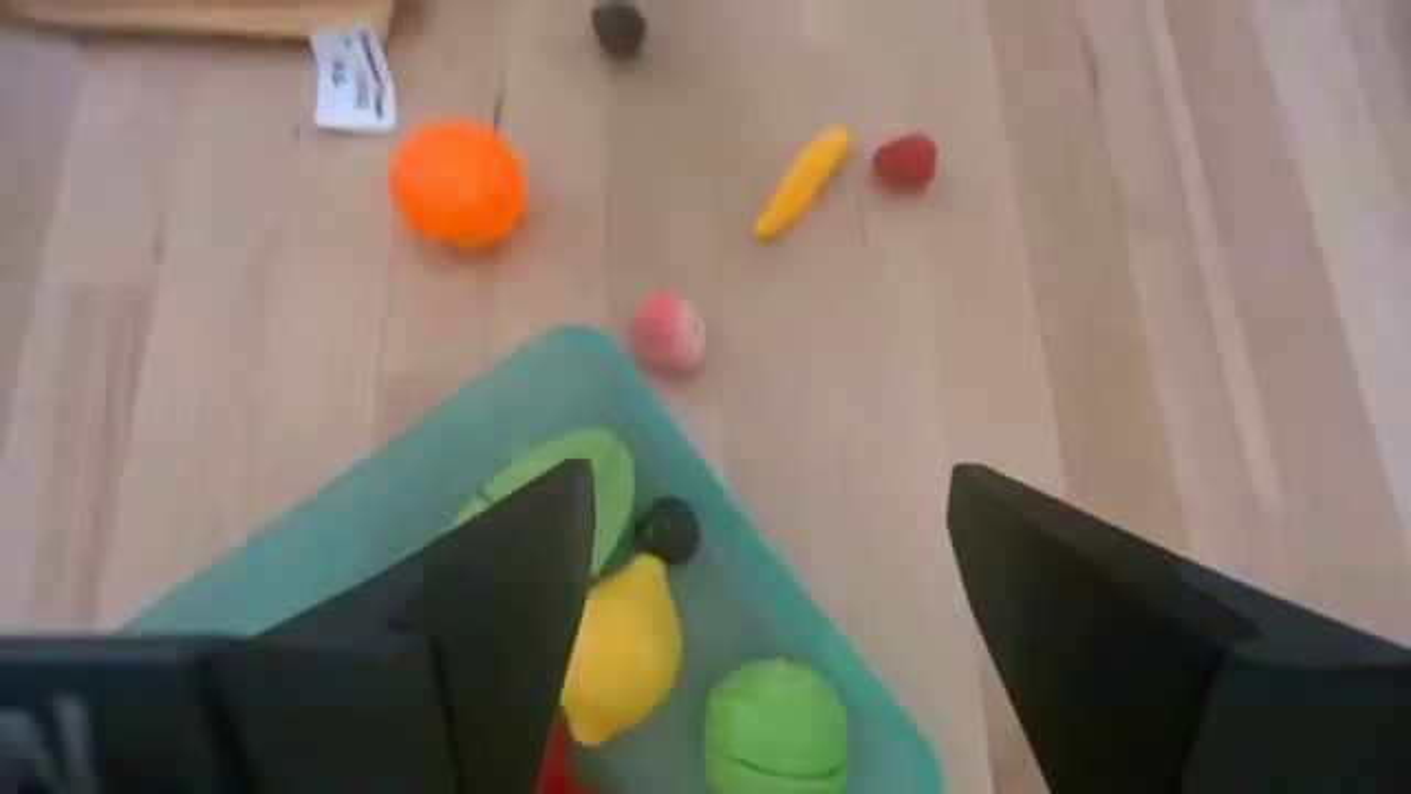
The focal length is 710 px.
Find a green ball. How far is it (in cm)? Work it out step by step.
Location: (777, 715)
Opposite edges: (706, 726), (845, 726)
Size in pixels = 845 - 706 = 139 px
Real size: about 4.5 cm
Distance = focal length * real size / size in pixels = 710 * 4.5 / 139 = 23.0 cm
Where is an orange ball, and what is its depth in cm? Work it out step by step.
Location: (453, 175)
Opposite edges: (410, 136), (506, 233)
Size in pixels = sqrt((506 - 410)^2 + (233 - 136)^2) = 136 px
Real size: about 5.2 cm
Distance = focal length * real size / size in pixels = 710 * 5.2 / 136 = 27.1 cm
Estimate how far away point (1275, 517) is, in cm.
28.7
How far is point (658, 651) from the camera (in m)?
0.23
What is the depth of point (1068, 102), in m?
0.34
